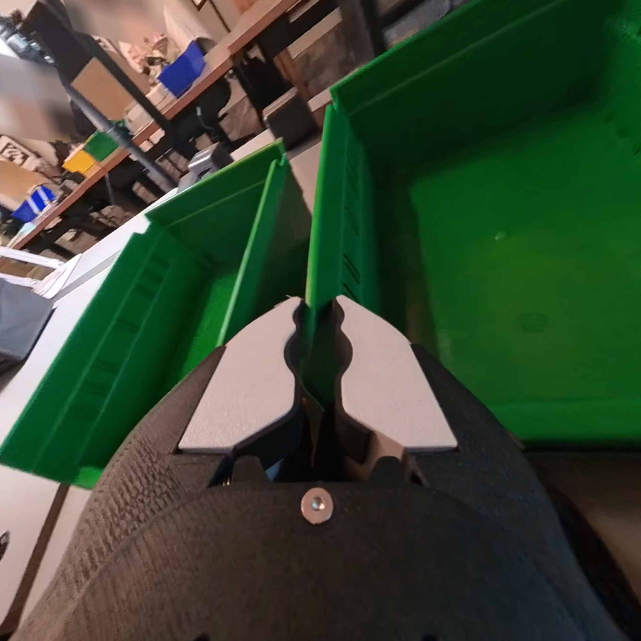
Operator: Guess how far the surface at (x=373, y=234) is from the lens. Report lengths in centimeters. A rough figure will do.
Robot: 24
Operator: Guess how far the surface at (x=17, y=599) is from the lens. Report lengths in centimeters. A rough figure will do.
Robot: 25
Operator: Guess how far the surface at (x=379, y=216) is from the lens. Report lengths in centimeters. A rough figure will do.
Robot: 27
